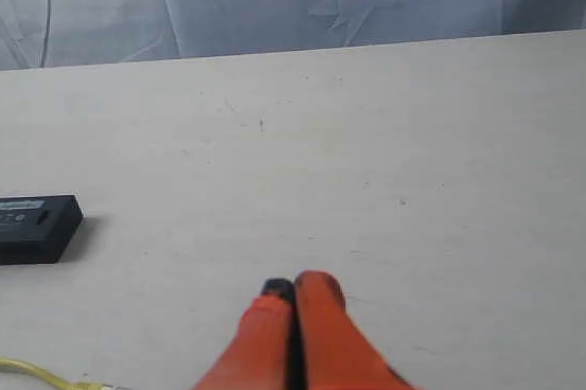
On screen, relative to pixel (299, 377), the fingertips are higher.
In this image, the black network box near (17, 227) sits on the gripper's left.
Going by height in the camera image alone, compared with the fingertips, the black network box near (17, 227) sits higher.
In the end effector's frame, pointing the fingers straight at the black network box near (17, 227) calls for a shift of 20.0 centimetres left and 9.5 centimetres down.
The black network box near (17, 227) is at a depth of 39.0 centimetres.
